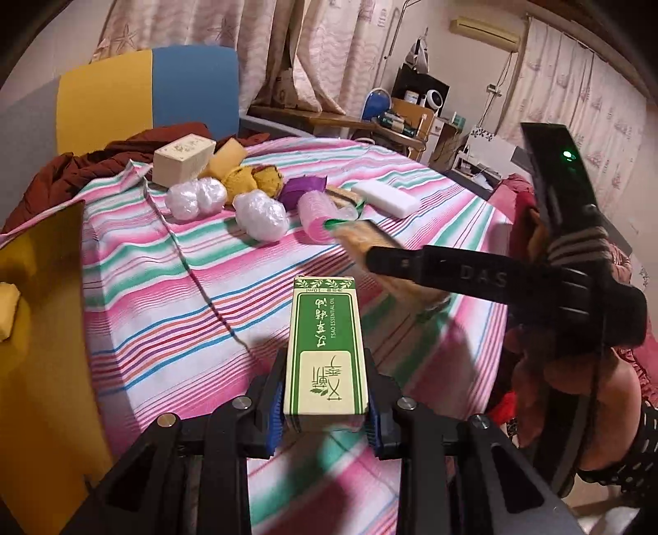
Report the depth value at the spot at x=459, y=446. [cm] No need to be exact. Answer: 6 centimetres.
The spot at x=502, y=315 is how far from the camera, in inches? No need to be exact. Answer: 9 inches.
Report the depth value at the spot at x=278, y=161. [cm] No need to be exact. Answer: 43 centimetres.
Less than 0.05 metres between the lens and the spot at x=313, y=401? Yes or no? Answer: No.
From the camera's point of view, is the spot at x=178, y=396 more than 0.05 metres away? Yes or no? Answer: Yes.
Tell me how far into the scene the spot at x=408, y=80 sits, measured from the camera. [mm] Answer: 1644 millimetres.
